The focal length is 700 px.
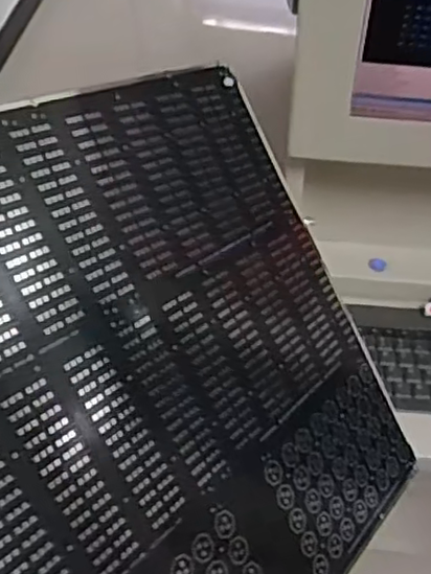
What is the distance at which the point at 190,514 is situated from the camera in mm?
335

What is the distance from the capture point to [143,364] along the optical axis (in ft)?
1.117

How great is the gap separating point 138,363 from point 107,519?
0.074 metres

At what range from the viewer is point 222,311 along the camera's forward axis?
0.388m

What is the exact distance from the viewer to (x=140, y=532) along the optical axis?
1.024 ft

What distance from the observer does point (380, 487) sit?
444 mm

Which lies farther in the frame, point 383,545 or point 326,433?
point 383,545

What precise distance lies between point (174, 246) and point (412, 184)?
68.3 cm

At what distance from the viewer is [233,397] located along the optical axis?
0.374 meters

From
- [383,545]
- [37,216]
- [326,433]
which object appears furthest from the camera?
[383,545]

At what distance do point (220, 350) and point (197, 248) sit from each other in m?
0.058

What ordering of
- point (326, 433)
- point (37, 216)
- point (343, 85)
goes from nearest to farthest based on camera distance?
point (37, 216), point (326, 433), point (343, 85)

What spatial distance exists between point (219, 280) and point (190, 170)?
0.064 meters

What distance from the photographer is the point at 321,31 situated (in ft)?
1.674

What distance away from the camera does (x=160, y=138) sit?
1.284ft

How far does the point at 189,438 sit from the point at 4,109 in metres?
0.175

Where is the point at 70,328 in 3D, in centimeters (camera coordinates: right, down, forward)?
(-6.4, 1.9, 31.8)

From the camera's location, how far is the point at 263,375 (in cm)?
39.7

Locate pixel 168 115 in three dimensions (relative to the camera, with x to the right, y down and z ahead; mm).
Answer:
(-25, -95, 402)

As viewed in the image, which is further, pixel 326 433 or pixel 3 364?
pixel 326 433

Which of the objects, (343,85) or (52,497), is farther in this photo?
(343,85)

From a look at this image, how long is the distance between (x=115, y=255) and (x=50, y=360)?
67 millimetres

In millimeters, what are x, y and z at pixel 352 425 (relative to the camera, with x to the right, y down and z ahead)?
(88, 89, 442)
